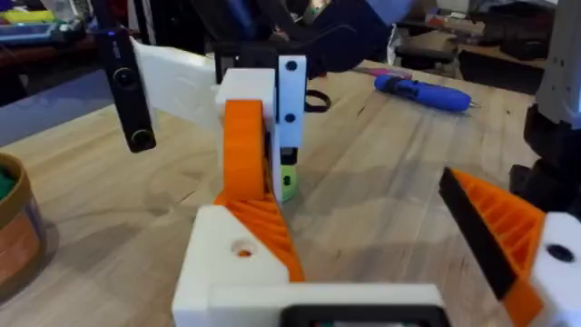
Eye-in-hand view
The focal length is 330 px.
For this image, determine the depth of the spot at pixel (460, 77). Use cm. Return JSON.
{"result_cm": 155.2}
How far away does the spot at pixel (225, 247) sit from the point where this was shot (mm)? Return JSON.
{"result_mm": 124}
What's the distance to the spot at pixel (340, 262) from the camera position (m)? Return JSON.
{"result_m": 0.369}
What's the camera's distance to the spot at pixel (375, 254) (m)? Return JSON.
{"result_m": 0.379}
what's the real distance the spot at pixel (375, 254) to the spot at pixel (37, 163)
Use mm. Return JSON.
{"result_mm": 491}
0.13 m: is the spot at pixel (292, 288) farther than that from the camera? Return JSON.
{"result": false}
